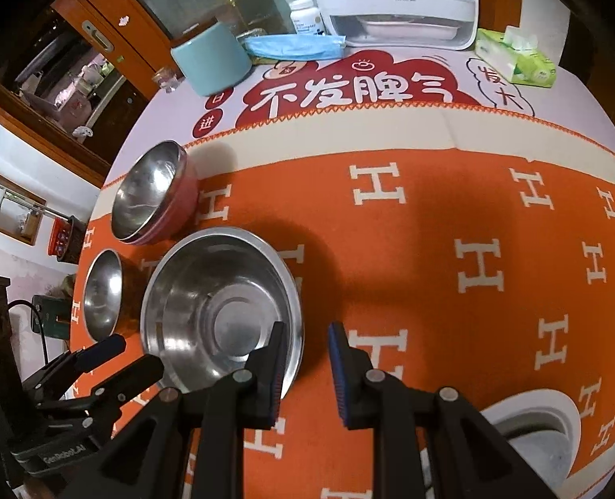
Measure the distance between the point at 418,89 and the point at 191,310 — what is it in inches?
14.34

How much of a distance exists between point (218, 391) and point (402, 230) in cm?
17.6

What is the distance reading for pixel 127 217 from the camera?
22.8 centimetres

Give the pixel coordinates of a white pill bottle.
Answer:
[306, 16]

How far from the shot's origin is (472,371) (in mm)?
140

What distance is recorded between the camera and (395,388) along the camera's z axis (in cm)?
6.7

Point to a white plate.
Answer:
[539,436]

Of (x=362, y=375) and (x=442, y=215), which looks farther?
(x=442, y=215)

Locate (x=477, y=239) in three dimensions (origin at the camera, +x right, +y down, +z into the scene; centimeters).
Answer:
(14.3, -1.1, 17.1)

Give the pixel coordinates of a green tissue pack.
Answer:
[514, 57]

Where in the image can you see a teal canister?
(210, 63)

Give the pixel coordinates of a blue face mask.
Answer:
[294, 45]

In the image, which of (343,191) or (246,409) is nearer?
(246,409)

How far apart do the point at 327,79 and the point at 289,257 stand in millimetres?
261

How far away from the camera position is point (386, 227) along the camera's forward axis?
0.643 ft

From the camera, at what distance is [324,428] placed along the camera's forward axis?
15.7 centimetres

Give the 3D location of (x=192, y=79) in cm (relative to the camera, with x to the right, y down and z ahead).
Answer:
(-19.6, -29.7, 31.2)

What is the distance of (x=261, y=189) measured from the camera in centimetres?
24.4

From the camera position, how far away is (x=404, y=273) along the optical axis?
0.591 ft

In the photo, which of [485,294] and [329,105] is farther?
[329,105]

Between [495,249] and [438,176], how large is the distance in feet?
0.274

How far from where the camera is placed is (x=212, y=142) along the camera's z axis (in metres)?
0.297

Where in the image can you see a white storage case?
[402,18]
